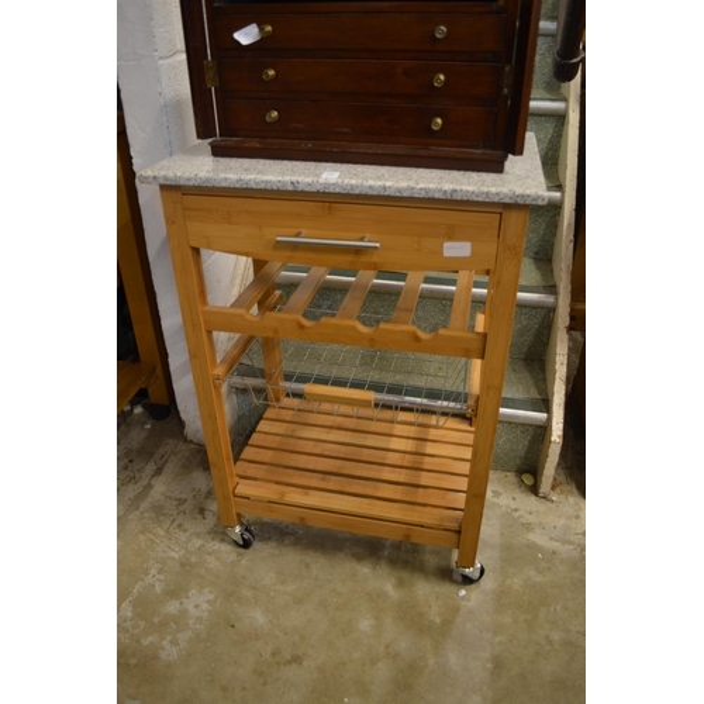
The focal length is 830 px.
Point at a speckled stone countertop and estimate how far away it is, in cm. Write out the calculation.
Pixel: (355, 176)
Edge pixels: (144, 171), (544, 185)
Size in the image = sqrt((544 - 144)^2 + (185 - 171)^2) = 400 px
Real size: about 59.8 cm
Distance from the camera = focal length * real size / size in the image = 830 * 59.8 / 400 = 124.1 cm
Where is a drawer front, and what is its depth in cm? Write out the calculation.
Pixel: (344, 228)
Edge pixels: (186, 223), (496, 242)
Size in the image = sqrt((496 - 186)^2 + (242 - 223)^2) = 311 px
Real size: about 47.7 cm
Distance from the camera = focal length * real size / size in the image = 830 * 47.7 / 311 = 127.3 cm
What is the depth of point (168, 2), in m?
1.449
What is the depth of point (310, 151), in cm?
130.1
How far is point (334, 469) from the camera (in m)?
1.682
